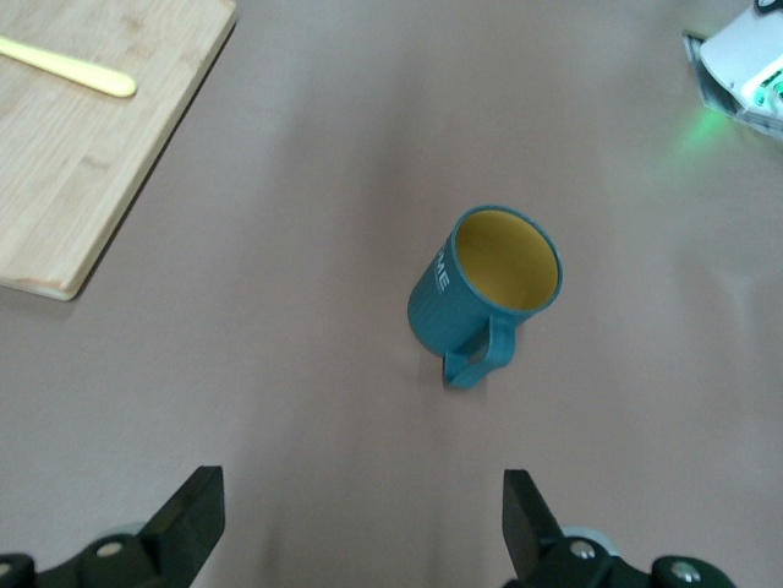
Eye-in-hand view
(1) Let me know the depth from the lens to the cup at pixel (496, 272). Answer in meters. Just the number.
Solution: 0.362
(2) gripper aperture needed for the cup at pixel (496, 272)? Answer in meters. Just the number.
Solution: 0.070
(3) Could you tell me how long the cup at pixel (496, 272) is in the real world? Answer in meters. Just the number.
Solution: 0.118
